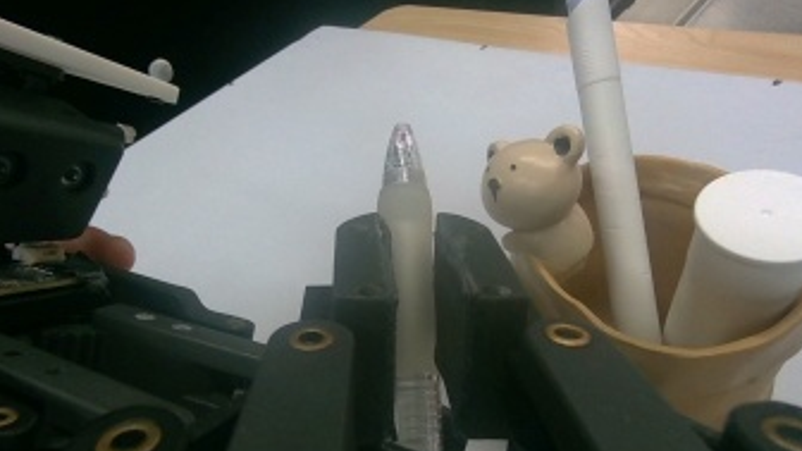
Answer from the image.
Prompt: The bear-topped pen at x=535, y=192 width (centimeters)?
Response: Around 2.5 cm, I'd say.

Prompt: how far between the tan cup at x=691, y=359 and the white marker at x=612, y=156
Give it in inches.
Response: Approximately 2.5 in.

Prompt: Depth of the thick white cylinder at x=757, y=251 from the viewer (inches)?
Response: It's 4.1 in away.

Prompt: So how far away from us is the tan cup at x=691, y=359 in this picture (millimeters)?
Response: The tan cup at x=691, y=359 sits about 115 mm away.

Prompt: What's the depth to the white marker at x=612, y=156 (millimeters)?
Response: I'd say 151 mm.

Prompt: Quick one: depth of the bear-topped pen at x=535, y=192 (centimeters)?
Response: The camera is 13.3 cm from the bear-topped pen at x=535, y=192.

